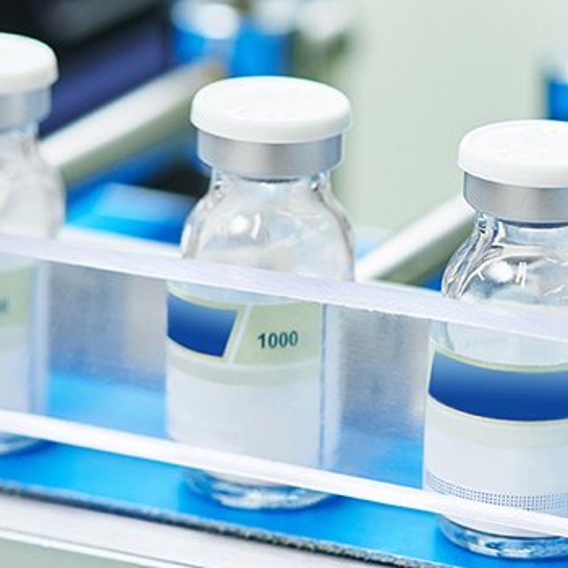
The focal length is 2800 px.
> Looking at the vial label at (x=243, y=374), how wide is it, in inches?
roughly 1.0 in
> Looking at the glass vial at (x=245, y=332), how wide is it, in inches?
roughly 0.9 in
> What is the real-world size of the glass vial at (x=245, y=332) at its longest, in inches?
It comes to about 2.2 in.
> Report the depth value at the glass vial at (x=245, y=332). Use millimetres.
352 mm, roughly.
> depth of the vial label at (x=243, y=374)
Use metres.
It's roughly 0.354 m from the lens.
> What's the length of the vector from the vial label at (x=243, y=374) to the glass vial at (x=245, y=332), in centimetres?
About 0.6 cm, straight-line.
